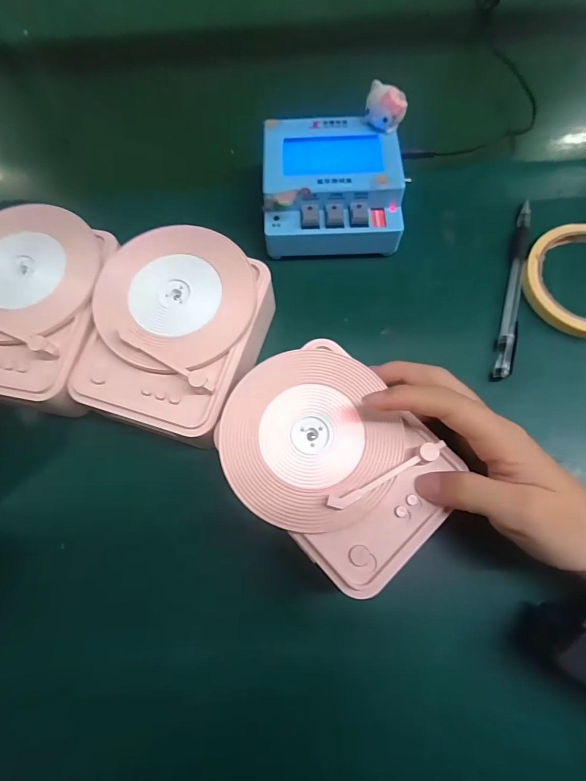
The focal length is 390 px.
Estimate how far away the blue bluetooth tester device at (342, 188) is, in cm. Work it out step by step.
Opposite edges: (262, 187), (405, 187)
True size parallel to the image plane ~ 11.1 cm
Size in the image = 405 - 262 = 143 px
Distance from the camera = focal length * true size / size in the image = 390 * 11.1 / 143 = 30.3 cm
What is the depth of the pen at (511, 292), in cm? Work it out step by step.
Opposite edges: (528, 200), (499, 381)
True size parallel to the image plane ~ 13.7 cm
Size in the image = sqrt((528 - 499)**2 + (381 - 200)**2) = 183 px
Distance from the camera = focal length * true size / size in the image = 390 * 13.7 / 183 = 29.2 cm
